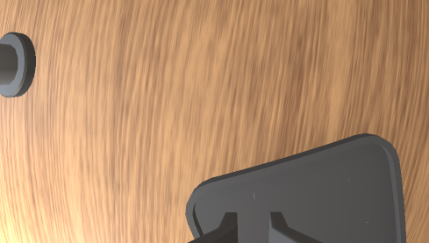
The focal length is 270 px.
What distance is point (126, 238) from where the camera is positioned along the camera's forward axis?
0.321 meters

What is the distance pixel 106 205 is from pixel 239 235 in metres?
0.170

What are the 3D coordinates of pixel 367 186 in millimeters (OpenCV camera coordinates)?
(172, 76, 264)

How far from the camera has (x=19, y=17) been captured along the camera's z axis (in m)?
0.302

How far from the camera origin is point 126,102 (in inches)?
11.50

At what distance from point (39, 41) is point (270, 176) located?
13.43 inches

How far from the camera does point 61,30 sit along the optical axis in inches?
11.54

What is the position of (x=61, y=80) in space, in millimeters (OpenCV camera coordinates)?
(-195, -49, 302)

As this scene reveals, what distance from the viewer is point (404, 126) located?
251 mm

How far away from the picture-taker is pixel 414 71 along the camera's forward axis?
0.240 m

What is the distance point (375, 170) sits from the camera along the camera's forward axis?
0.260m

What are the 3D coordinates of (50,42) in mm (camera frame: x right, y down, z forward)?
(-218, -98, 298)

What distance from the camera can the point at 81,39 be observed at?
29.0cm

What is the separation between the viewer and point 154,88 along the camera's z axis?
0.936 feet
